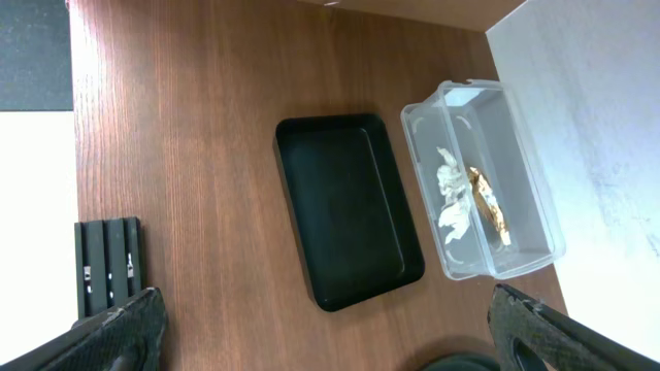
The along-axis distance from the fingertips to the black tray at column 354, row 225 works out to 36.6 centimeters.
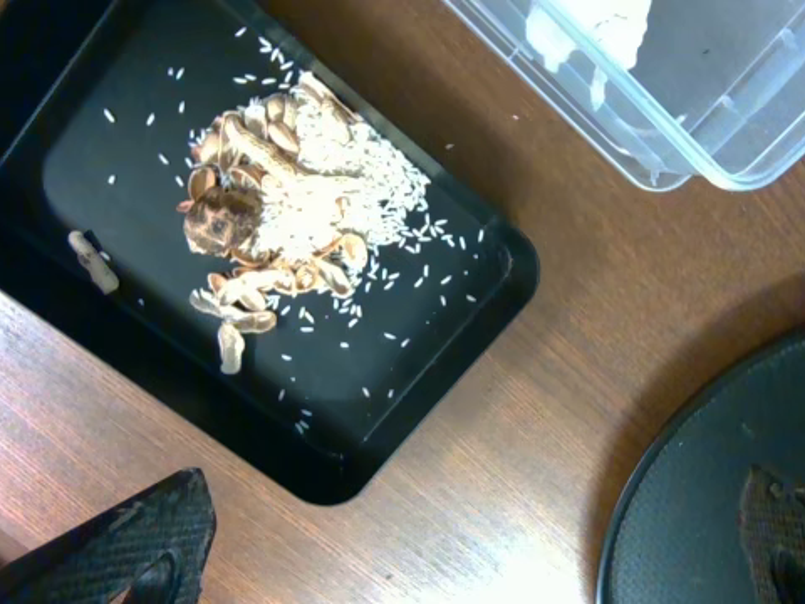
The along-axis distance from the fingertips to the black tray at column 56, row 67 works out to 23.3 centimeters.
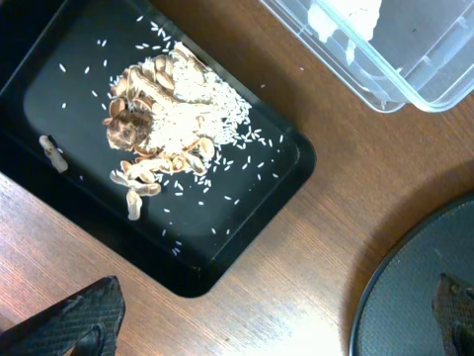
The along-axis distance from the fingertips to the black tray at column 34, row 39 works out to 23.4 centimeters.
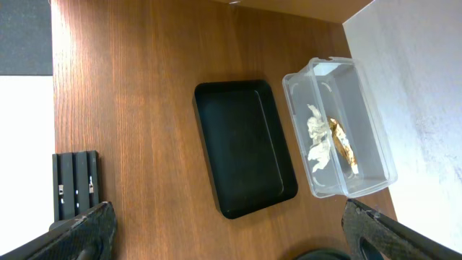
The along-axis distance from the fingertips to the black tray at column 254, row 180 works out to 34.3 centimeters.
